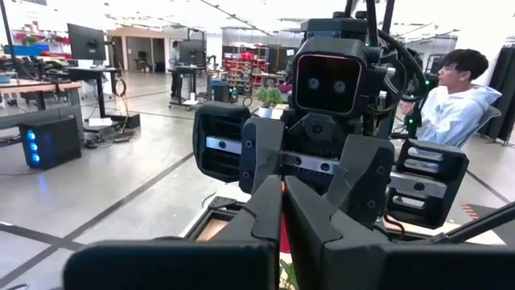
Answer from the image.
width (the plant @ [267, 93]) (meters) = 0.16
